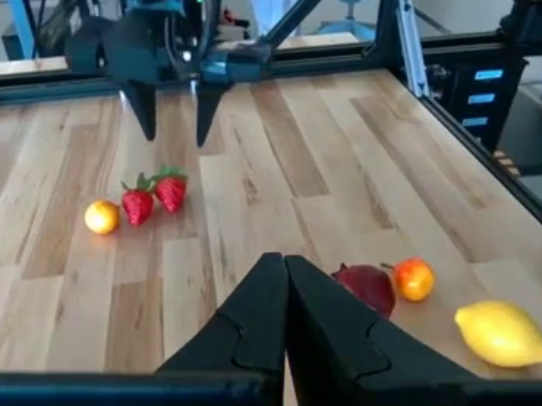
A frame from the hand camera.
[request] How far forward until the jaws are level with the strawberries near (136, 207)?
1. 114.7cm
2. 62.5cm
3. 34.0cm
[reply] 3. 34.0cm
[request] Left of the end effector or right of it, where's the strawberries near (136, 207)?
1. left
2. right
[reply] 1. left
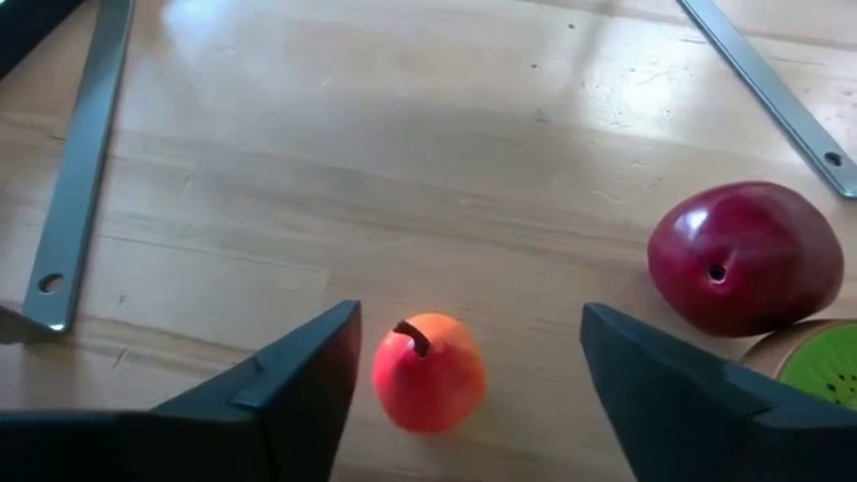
[request] Left of the end effector or right of it, where's the small orange-red pear near (426, 372)?
1. left
2. right
[reply] 1. left
